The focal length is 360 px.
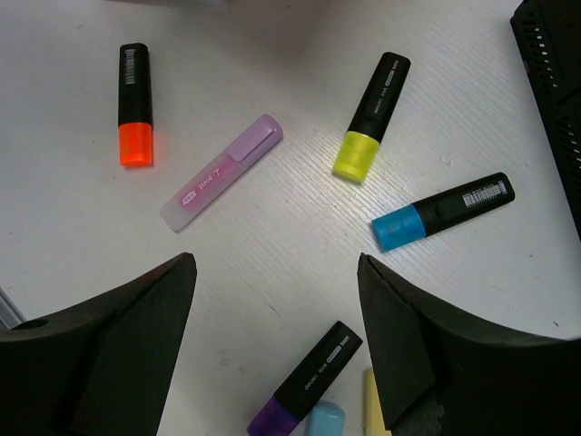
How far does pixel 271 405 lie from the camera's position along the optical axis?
0.258 m

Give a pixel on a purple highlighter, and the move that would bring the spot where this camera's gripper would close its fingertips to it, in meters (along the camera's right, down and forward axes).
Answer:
(304, 381), offset (0.016, 0.097, 0.106)

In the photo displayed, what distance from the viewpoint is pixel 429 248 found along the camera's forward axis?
271 millimetres

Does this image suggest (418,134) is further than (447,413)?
Yes

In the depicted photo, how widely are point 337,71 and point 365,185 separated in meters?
0.099

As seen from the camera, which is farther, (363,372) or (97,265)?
(97,265)

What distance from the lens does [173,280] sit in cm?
12.4

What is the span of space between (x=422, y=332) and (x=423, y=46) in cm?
28.0

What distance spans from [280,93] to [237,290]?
16.5cm

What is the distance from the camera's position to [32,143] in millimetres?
310

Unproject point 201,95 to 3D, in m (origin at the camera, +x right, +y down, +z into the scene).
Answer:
(-0.075, -0.108, 0.300)

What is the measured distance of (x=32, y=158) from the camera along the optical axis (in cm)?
30.8

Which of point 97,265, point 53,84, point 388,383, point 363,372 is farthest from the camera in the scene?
point 53,84

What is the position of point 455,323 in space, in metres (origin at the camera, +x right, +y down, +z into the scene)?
(0.037, 0.022, 0.079)

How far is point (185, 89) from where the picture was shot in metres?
0.302

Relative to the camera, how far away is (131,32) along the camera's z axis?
0.312 meters

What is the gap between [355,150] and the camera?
0.269m

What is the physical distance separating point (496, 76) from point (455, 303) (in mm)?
182
